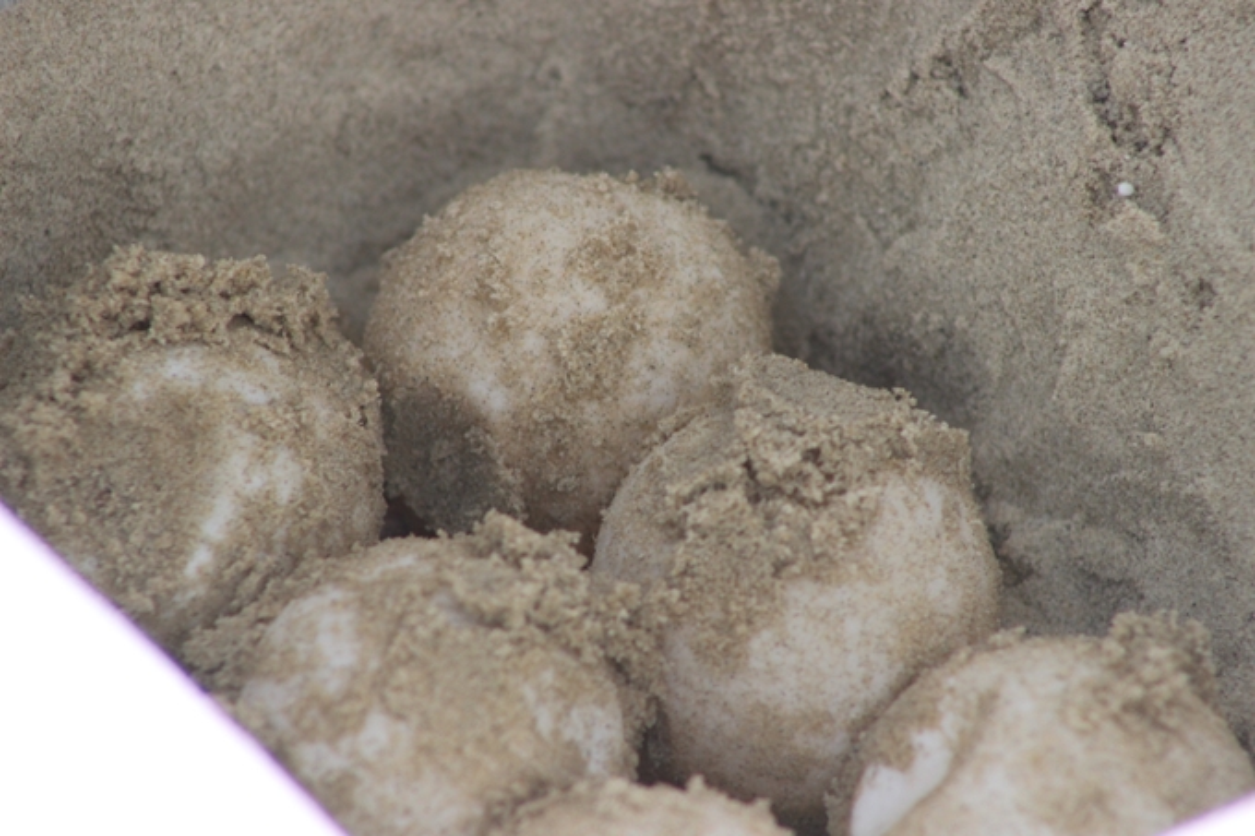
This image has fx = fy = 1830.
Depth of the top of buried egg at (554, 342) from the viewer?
~19.2 cm
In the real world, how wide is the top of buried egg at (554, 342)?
~4.4 cm
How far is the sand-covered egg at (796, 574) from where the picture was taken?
~17.5 cm
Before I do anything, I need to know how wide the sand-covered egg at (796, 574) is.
~4.1 cm
